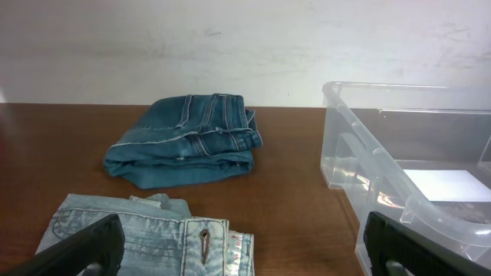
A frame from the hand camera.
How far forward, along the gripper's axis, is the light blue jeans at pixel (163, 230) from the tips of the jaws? The axial distance from the jaws to the light blue jeans at pixel (163, 230) is 0.106 m.
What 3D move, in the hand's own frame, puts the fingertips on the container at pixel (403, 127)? The TCP reaches the container at pixel (403, 127) after a tool-frame translation of 0.253 m to the right, 0.087 m down and 0.296 m forward.
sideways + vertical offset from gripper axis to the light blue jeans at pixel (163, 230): For a straight-on approach to the light blue jeans at pixel (163, 230), shift the end effector 0.080 m to the left and 0.114 m down.
